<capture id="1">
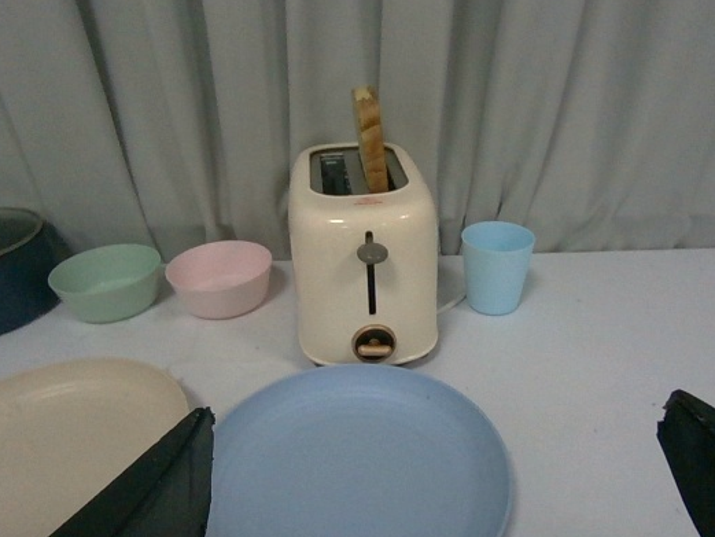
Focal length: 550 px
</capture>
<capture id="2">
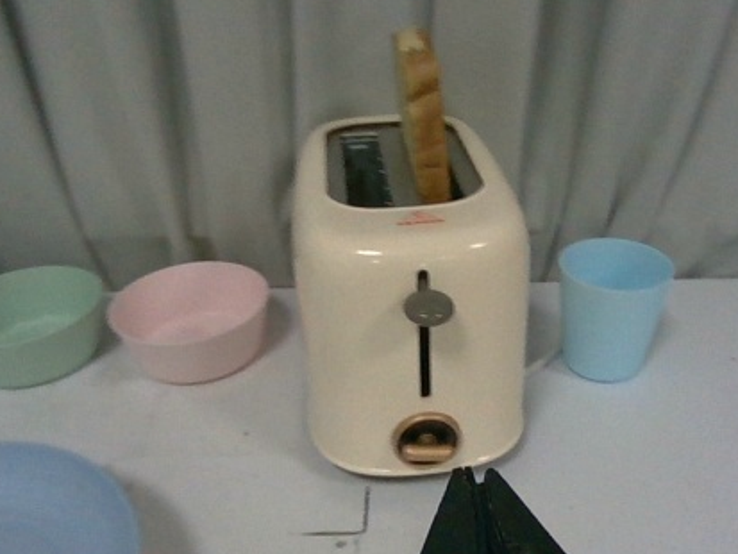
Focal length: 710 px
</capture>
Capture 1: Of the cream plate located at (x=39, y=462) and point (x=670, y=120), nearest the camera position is the cream plate located at (x=39, y=462).
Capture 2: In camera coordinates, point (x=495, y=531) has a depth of 0.082 meters.
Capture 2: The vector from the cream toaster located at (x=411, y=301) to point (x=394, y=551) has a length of 0.142 meters.
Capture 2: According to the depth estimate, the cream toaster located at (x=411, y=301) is 0.342 meters from the camera.
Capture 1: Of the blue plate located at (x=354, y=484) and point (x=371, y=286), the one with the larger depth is point (x=371, y=286).
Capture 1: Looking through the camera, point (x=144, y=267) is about 0.683 meters away.
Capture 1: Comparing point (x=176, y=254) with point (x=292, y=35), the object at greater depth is point (x=176, y=254).
